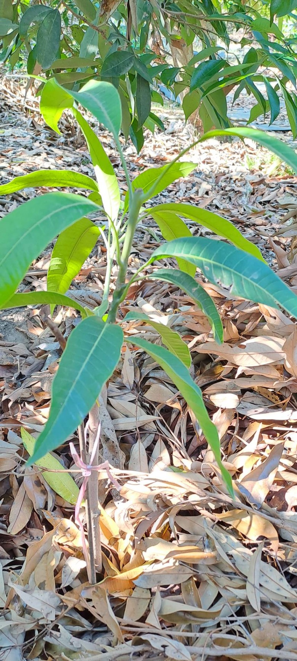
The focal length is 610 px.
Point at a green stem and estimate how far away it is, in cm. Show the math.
Position in the image: (125, 252)
Opposite edges: (112, 322), (138, 188)
Size in the image = sqrt((138 - 112)^2 + (322 - 188)^2) = 136 px
True size: about 15.3 cm
Depth = focal length * true size / size in the image = 610 * 15.3 / 136 = 68.6 cm
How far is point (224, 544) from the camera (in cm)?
92.0
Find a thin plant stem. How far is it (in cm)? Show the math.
Position in the image: (93, 490)
Opposite edges: (93, 405), (95, 581)
Size in the image = sqrt((95 - 93)^2 + (581 - 405)^2) = 176 px
True size: about 24.0 cm
Depth = focal length * true size / size in the image = 610 * 24.0 / 176 = 83.2 cm
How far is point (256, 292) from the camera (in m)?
0.662
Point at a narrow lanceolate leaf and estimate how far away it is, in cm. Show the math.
Position in the image: (188, 395)
Opposite edges: (135, 337), (232, 493)
Size in the image = sqrt((232 - 135)^2 + (493 - 337)^2) = 184 px
True size: about 20.3 cm
Depth = focal length * true size / size in the image = 610 * 20.3 / 184 = 67.3 cm
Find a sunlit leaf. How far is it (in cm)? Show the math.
Position in the image: (79, 380)
Opposite edges: (32, 463), (106, 323)
Size in the image = sqrt((106 - 32)^2 + (463 - 323)^2) = 158 px
True size: about 15.6 cm
Depth = focal length * true size / size in the image = 610 * 15.6 / 158 = 60.2 cm
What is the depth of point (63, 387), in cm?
59.4
